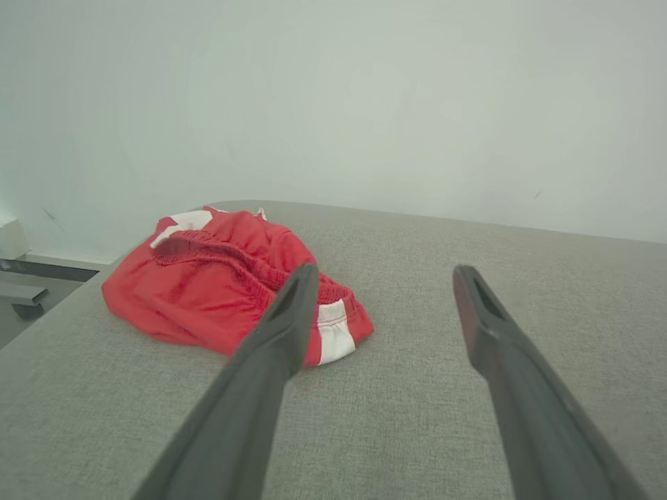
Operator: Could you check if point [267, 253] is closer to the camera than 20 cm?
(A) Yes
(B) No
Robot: (B) No
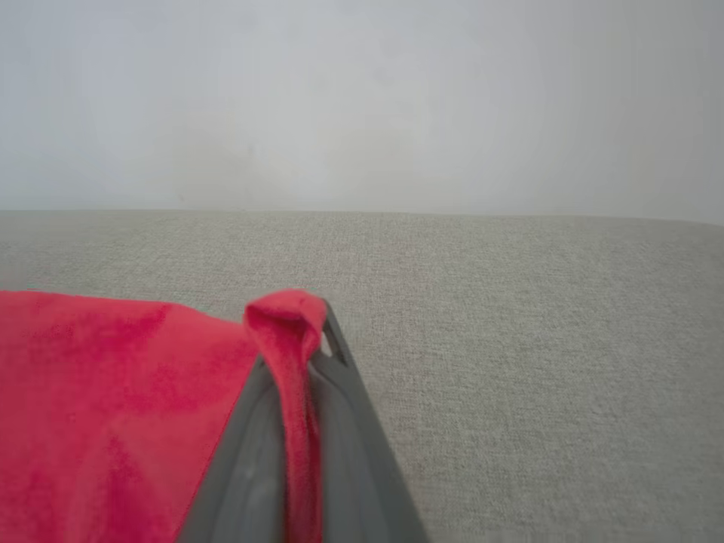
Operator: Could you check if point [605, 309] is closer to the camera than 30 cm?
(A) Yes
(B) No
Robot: (A) Yes
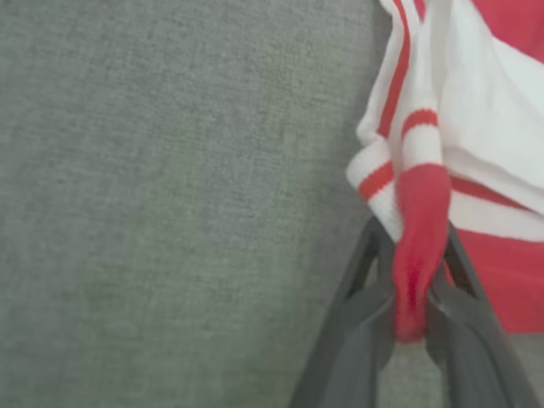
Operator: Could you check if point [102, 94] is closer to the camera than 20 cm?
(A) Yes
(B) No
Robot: (A) Yes
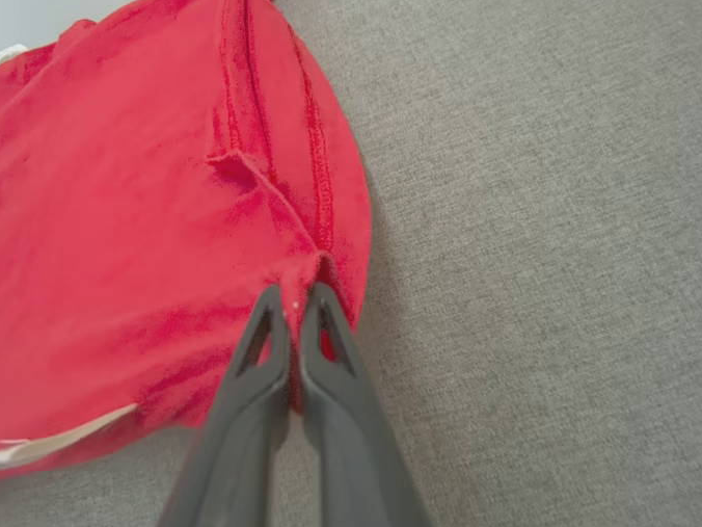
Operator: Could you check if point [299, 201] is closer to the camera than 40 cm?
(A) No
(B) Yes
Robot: (B) Yes
